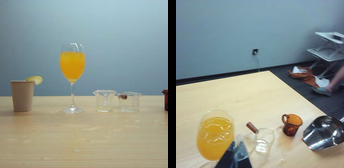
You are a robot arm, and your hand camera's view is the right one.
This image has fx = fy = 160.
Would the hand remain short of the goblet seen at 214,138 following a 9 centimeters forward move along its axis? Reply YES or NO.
YES.
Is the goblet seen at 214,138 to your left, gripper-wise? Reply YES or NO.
YES.
